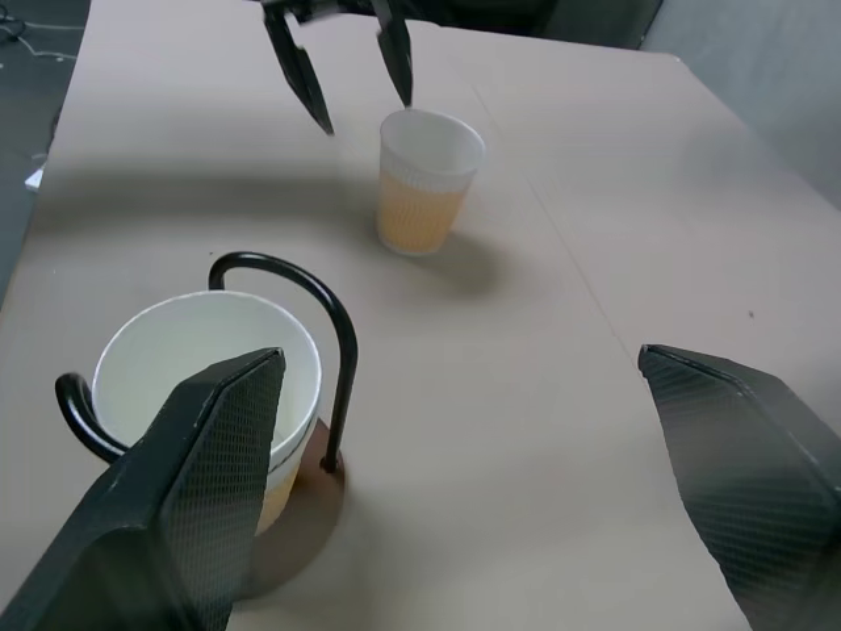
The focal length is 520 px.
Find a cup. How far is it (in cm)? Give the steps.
Position in the image: (430, 151)
Edge pixels: (427, 252), (434, 113)
Span in the image = sqrt((434 - 427)**2 + (252 - 113)**2) = 139 px
True span ~ 9.8 cm
Distance = focal length * true span / span in the image = 520 * 9.8 / 139 = 36.7 cm
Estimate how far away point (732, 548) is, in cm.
7.5
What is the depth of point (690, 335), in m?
0.402
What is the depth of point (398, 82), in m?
0.343
